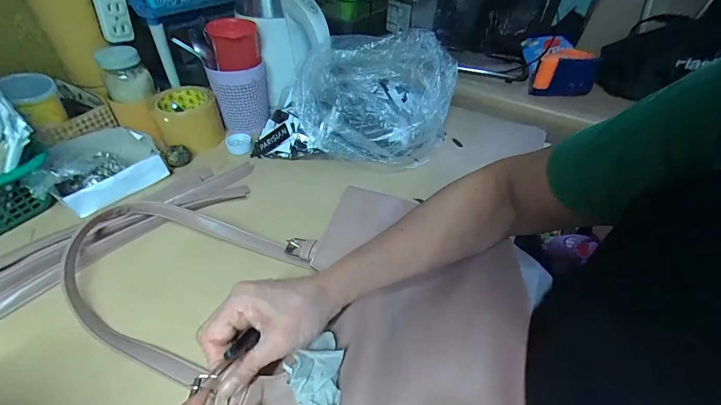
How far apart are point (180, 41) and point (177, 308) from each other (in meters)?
0.423

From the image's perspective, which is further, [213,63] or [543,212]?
[213,63]

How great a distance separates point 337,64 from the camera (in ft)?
1.823

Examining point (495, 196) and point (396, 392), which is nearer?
point (396, 392)

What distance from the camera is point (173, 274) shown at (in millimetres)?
402

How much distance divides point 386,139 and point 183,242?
1.100ft

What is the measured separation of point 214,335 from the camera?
0.265 metres

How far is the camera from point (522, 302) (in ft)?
1.097

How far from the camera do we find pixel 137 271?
40.0 centimetres

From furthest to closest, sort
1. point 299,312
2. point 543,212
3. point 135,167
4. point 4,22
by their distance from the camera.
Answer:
point 4,22
point 135,167
point 543,212
point 299,312

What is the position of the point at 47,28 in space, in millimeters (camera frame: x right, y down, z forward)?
(-485, -269, 526)

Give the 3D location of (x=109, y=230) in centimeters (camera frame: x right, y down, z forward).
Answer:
(-31.2, 3.5, 42.2)

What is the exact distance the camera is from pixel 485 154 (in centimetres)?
70.5

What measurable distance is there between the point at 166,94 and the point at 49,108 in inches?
6.11

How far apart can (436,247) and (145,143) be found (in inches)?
19.87

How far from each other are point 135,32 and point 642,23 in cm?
108.8

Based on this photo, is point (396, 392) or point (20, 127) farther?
point (20, 127)

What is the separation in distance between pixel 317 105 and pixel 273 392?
0.380 meters

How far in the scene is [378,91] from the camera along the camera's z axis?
629 mm

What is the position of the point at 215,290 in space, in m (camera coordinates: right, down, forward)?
(-0.169, 0.102, 0.395)

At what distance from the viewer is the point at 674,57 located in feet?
2.682

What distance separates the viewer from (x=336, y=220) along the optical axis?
1.336 feet

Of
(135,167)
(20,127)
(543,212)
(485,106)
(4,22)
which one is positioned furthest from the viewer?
(485,106)
